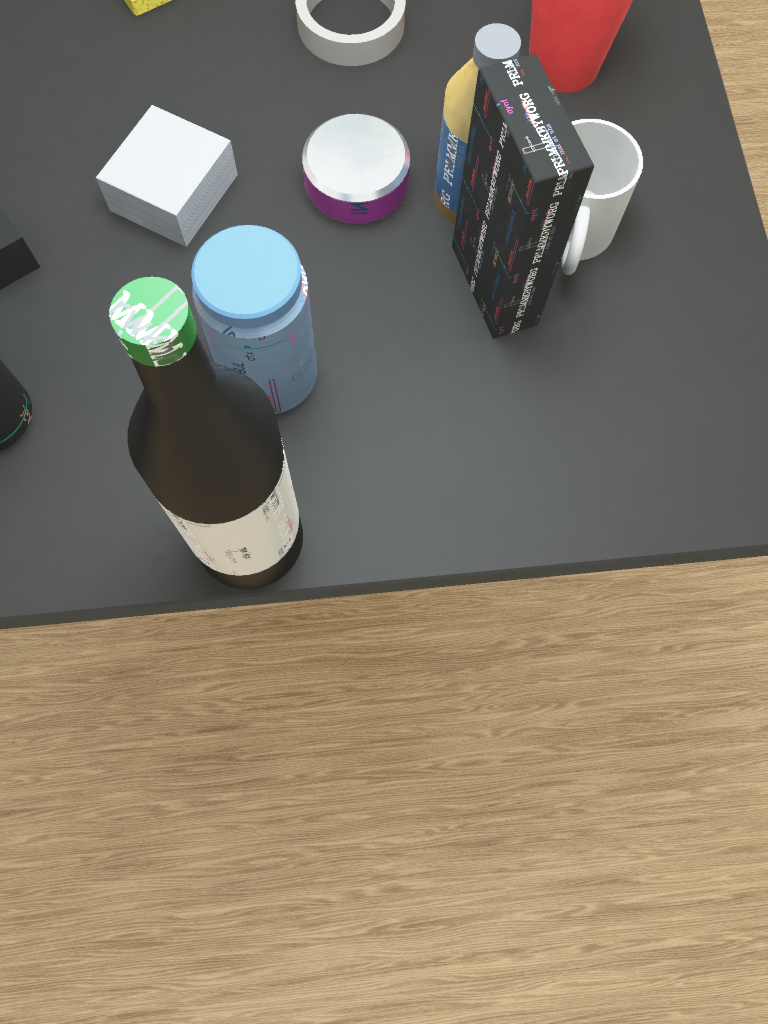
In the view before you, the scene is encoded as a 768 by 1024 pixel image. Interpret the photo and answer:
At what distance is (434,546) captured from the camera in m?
0.621

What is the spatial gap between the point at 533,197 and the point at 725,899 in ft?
3.960

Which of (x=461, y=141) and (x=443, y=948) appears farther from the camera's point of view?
(x=443, y=948)

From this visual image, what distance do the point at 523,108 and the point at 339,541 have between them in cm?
30.2

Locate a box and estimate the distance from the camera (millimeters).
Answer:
[168,175], 668 millimeters

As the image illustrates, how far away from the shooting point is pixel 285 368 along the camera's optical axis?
0.587 meters

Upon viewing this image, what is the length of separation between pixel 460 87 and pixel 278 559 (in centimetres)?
34.5

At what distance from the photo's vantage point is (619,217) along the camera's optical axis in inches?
26.18

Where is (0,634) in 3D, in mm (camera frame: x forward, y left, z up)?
(1442, 633, -202)

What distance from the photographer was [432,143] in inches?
28.83

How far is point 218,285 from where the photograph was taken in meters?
0.527

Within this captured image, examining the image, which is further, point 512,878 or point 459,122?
point 512,878

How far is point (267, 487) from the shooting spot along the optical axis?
0.460m

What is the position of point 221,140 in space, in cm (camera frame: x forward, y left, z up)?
(67.9, 12.6, 28.9)

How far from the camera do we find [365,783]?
1377 millimetres

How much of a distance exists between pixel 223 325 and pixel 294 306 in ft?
0.149

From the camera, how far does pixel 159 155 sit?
67.4 centimetres

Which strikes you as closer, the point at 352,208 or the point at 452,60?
the point at 352,208
